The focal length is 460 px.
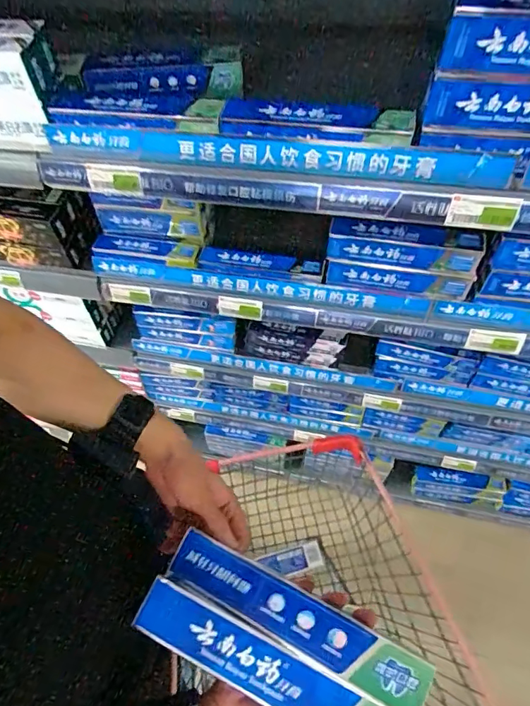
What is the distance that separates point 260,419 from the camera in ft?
3.94

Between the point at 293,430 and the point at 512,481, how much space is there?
577mm

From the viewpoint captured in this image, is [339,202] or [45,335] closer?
[45,335]

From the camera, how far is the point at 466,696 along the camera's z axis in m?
0.60

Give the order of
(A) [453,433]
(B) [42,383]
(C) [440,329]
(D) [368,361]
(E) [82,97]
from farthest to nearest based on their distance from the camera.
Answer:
(A) [453,433], (D) [368,361], (C) [440,329], (E) [82,97], (B) [42,383]

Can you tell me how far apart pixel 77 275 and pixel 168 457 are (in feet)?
1.70

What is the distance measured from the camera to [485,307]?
74.2 cm

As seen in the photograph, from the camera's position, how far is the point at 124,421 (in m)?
0.47

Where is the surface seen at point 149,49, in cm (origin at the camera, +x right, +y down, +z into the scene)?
(-16.9, -43.2, 70.3)

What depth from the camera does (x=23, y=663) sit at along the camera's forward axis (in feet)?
1.08

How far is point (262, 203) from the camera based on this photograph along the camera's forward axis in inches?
25.10

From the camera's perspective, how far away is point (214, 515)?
0.44 metres

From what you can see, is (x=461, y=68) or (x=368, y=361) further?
(x=368, y=361)

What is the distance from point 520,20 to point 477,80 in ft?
0.18

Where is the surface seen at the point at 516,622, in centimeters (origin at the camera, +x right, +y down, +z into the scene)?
(70.9, 76.8, 126.0)

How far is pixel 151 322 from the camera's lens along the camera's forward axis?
94.7cm

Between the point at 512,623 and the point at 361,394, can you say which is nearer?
the point at 361,394

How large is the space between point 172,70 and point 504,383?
0.78 metres

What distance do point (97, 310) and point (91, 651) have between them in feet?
2.46

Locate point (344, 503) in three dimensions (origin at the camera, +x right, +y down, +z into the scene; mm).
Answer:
(177, 347, 1018)

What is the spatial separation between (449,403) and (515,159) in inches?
20.62

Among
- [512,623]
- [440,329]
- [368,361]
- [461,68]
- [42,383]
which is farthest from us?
[512,623]

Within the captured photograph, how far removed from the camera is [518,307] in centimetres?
73.4
